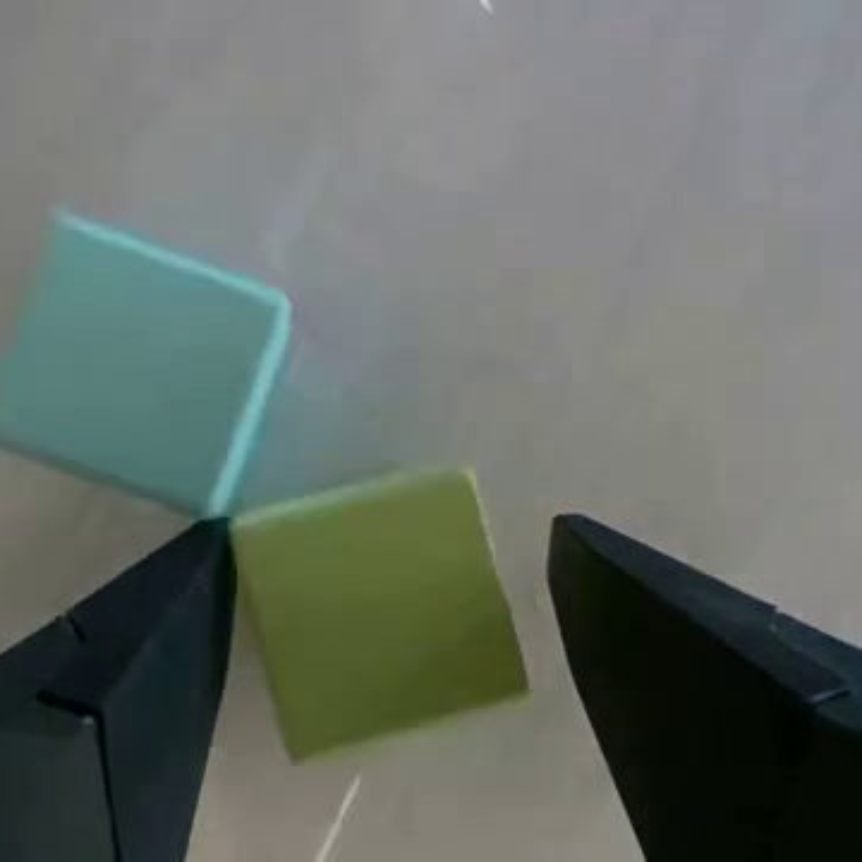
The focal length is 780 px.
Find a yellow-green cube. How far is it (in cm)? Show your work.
Pixel: (379, 609)
Edge pixels: (256, 641), (499, 574)
Apparent size = sqrt((499 - 256)^2 + (641 - 574)^2) = 252 px
Physical size: about 3.2 cm
Distance from the camera = focal length * physical size / apparent size = 780 * 3.2 / 252 = 9.9 cm
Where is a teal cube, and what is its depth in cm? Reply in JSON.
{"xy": [140, 360], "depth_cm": 9.7}
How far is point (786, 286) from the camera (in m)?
0.127
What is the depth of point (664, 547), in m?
0.124
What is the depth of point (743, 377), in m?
0.126
